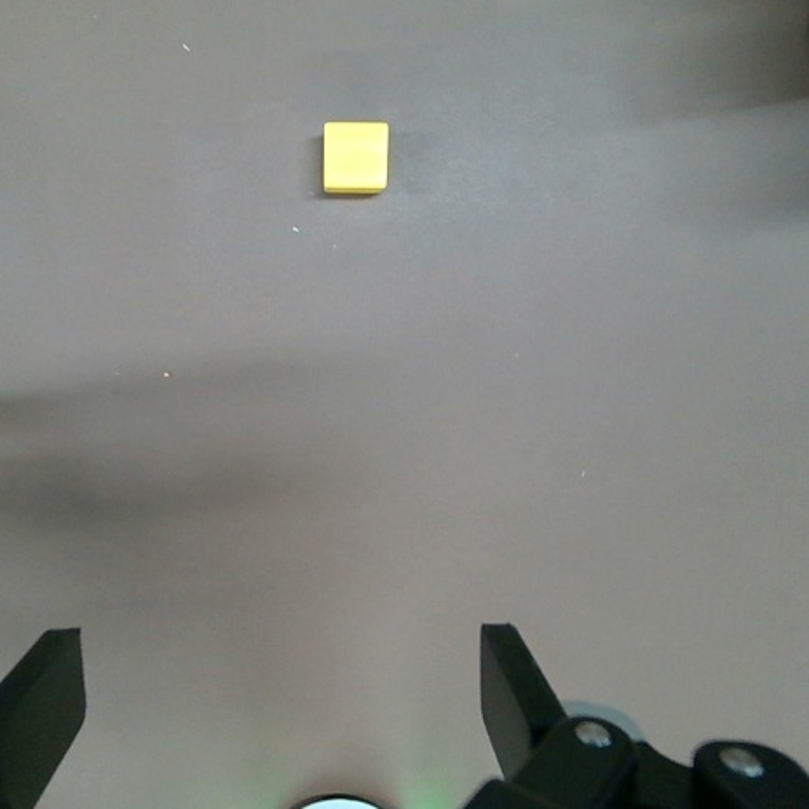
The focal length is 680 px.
the block side relative to gripper (left/right): right
tool tip to the block along axis: 39 centimetres
Up or down in image to aim the fingers at the block: up
